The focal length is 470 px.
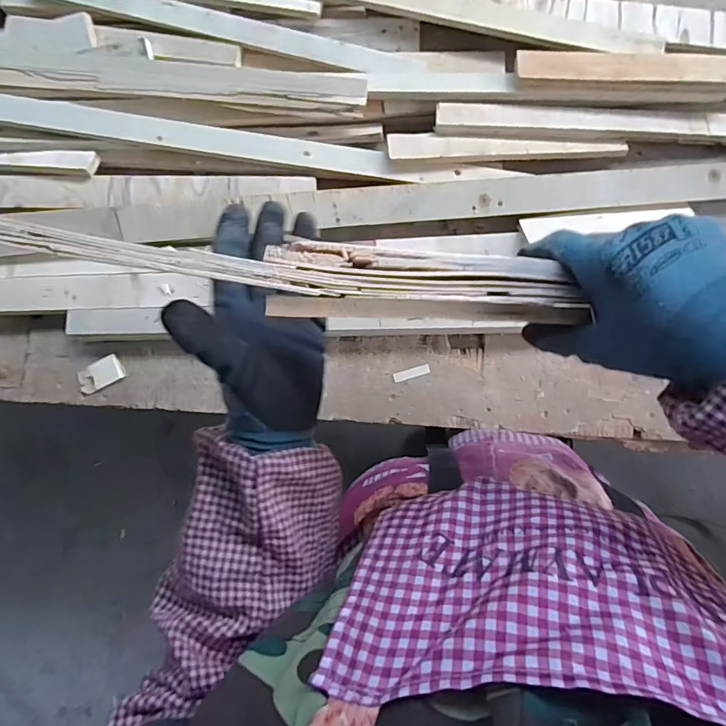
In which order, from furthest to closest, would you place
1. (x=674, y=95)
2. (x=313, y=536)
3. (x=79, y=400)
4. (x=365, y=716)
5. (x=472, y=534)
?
(x=79, y=400) → (x=674, y=95) → (x=313, y=536) → (x=472, y=534) → (x=365, y=716)

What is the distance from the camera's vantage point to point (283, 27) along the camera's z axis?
676 mm

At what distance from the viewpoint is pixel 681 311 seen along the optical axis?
0.22 meters

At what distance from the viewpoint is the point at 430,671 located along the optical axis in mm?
211

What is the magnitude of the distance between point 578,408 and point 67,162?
0.81 meters

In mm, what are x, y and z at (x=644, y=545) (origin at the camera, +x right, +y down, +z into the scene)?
(160, 103, 260)

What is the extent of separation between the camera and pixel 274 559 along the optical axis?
1.015 ft

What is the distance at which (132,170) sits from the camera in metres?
0.69

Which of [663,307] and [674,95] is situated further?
[674,95]

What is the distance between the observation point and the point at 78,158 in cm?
69.3

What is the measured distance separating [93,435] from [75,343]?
2.928ft

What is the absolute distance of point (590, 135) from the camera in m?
0.62

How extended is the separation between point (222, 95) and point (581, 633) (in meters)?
0.74

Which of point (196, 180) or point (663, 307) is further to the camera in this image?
point (196, 180)

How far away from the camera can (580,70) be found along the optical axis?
0.59m

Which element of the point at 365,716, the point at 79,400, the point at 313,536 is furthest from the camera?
the point at 79,400

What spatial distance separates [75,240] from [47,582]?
1548 mm

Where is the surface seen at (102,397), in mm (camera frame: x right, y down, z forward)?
(-374, 48, 697)

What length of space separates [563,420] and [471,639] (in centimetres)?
47.5

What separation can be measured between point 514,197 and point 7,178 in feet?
2.42

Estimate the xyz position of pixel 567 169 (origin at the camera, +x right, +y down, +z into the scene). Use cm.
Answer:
(29.7, -28.0, 65.1)

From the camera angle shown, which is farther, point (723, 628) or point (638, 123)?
point (638, 123)

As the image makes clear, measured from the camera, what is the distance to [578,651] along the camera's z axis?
19.8cm
